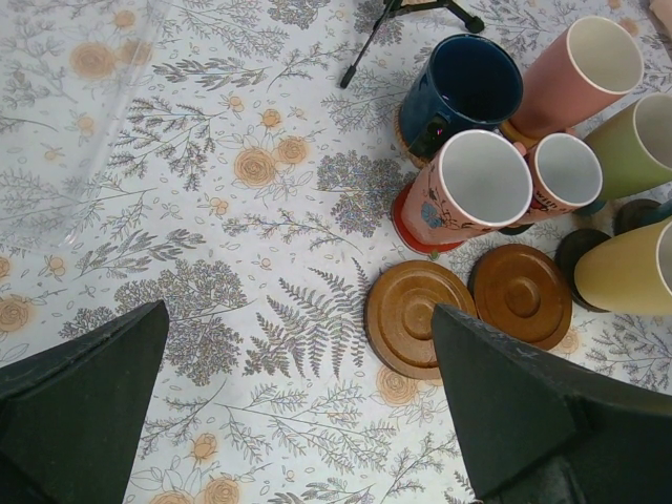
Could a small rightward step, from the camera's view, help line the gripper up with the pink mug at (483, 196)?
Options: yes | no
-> yes
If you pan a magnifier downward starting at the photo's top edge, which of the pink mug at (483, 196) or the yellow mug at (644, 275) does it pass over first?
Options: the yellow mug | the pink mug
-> the pink mug
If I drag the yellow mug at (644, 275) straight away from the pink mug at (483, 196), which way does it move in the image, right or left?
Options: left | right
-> right
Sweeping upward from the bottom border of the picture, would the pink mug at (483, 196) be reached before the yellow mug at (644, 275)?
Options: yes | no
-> no
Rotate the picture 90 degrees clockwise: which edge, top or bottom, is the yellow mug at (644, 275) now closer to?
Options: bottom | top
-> bottom
